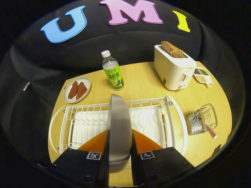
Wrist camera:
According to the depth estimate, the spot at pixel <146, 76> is 443 mm from the camera.
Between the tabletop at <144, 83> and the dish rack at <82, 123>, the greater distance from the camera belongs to the tabletop.
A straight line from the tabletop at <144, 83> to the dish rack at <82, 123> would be 357 mm long.
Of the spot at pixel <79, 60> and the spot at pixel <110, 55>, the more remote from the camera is the spot at pixel <79, 60>.
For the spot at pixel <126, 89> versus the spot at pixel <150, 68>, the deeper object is the spot at pixel <150, 68>.
